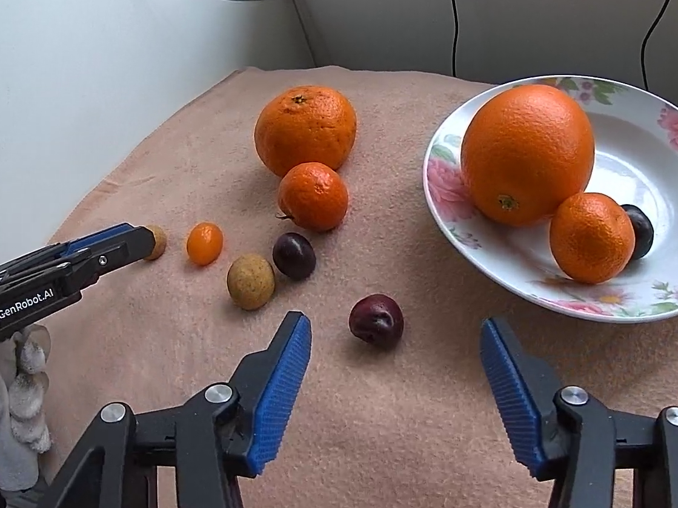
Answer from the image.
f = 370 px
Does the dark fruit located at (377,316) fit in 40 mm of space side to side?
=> Yep
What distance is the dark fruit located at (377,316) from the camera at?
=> 152 mm
